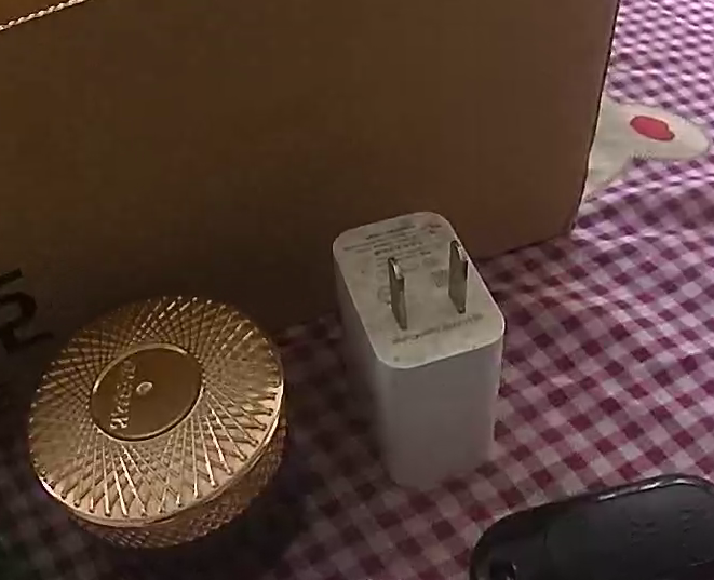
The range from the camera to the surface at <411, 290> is 16 cm.
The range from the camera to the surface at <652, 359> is 20 cm.
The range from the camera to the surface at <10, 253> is 16 cm.
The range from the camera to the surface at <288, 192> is 19 cm.
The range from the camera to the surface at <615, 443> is 18 cm.
